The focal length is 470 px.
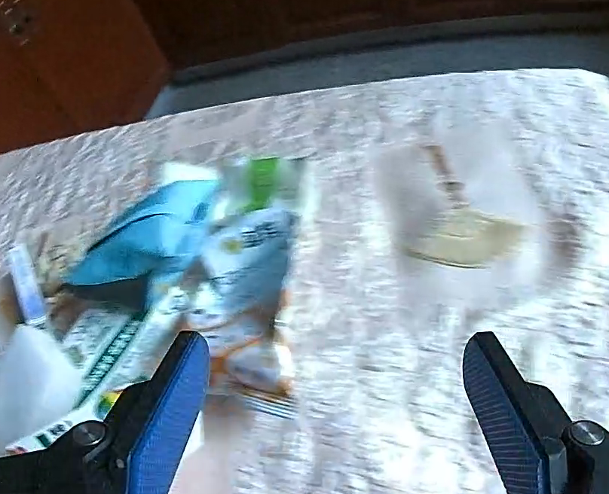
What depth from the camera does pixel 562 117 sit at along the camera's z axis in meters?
0.294

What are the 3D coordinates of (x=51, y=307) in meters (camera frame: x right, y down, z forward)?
(-0.193, 0.048, 0.315)

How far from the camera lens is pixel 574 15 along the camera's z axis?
1080mm

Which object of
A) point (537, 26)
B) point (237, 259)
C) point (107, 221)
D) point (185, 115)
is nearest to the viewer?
point (237, 259)

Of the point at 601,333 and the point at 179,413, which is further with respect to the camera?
the point at 601,333

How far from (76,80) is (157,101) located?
1.218ft

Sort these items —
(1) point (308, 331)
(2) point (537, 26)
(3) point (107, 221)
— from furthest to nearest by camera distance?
(2) point (537, 26), (3) point (107, 221), (1) point (308, 331)

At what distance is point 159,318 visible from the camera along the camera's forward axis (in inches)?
11.05

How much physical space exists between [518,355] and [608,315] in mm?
55

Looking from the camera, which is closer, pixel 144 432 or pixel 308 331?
pixel 144 432

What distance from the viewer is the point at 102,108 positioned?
120.0 cm

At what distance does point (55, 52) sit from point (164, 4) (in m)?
0.434

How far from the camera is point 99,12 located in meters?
1.136

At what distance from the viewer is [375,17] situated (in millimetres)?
1241

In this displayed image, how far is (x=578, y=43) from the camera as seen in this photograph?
1.103 meters

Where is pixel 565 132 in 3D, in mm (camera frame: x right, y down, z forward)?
(184, -80, 284)

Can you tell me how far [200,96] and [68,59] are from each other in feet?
1.612

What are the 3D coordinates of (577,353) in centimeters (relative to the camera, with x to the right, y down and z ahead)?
(13.7, 5.6, 20.2)

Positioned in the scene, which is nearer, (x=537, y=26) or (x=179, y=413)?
(x=179, y=413)

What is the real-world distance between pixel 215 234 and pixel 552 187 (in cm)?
22.2

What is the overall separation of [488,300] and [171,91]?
150.1cm

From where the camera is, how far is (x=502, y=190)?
27.6 centimetres

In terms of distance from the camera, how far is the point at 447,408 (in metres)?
0.212
